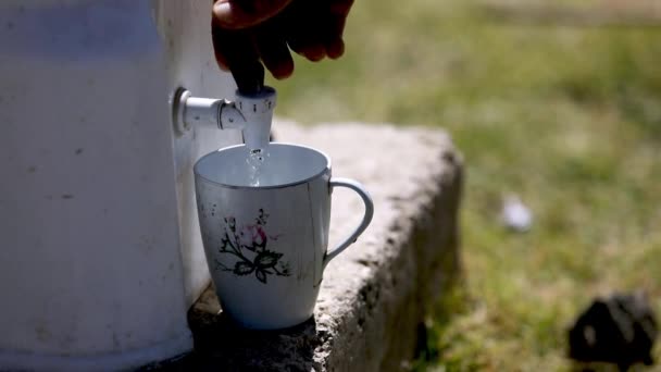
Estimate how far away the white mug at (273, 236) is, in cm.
132.5
